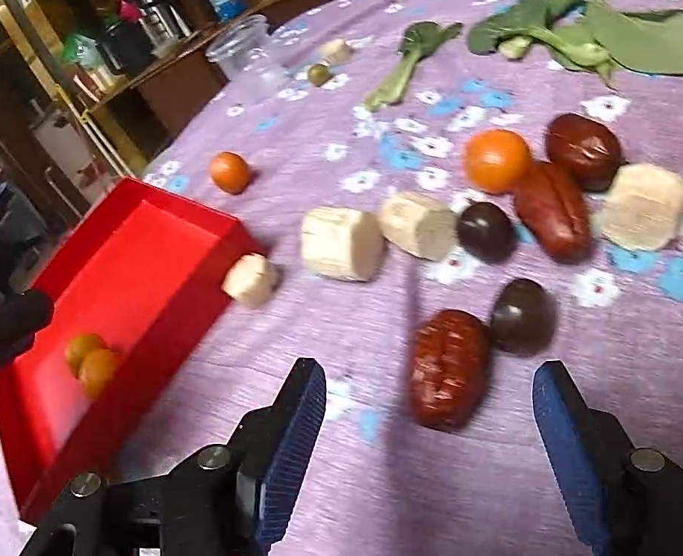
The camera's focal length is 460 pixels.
(1) Seen from the camera, which is farther off, the orange at (496, 160) or the wrinkled red date at (449, 369)?
Solution: orange
(2) In this picture, how far from the camera is the red tray at (166, 257) (cm)?
Solution: 34.5
(3) Which one is more in the foreground, the surface at (679, 396) or the surface at (638, 216)?
Solution: surface at (679, 396)
(4) For this image, determine the depth of the surface at (124, 386). Use cm.
Solution: 23.6
